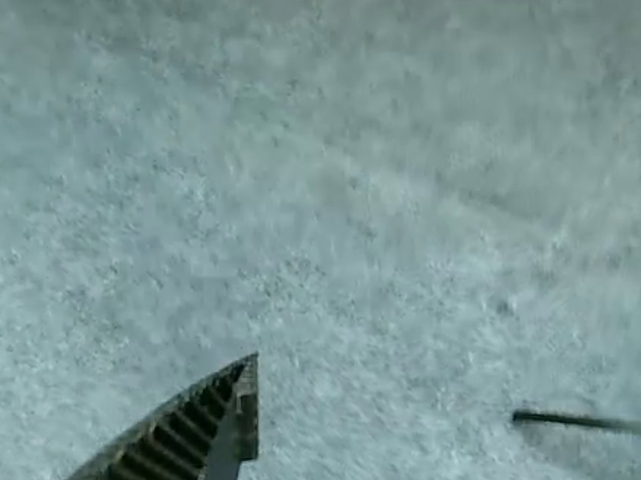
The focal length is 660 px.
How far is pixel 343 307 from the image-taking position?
0.308 metres

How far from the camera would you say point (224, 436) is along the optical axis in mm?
112

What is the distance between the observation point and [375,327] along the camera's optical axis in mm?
304

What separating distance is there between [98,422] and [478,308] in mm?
186

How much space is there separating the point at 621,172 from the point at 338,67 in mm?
140

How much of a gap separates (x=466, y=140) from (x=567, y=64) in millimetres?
58

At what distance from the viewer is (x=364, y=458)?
29.3 centimetres

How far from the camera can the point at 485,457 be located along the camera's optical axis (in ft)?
0.949

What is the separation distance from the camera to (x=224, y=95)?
1.113 ft

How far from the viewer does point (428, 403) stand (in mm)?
295

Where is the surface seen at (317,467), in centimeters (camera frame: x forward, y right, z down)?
(29.5, -0.1, 10.3)

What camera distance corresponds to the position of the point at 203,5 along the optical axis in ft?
1.150

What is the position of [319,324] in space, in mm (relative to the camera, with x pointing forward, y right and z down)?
(307, -1, 39)

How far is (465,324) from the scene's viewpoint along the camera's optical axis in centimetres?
30.1

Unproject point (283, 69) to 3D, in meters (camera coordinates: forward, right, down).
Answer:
(0.339, -0.019, -0.086)

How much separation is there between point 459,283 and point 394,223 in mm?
40

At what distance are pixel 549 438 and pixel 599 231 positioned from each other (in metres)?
0.094

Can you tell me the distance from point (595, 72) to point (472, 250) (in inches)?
4.00
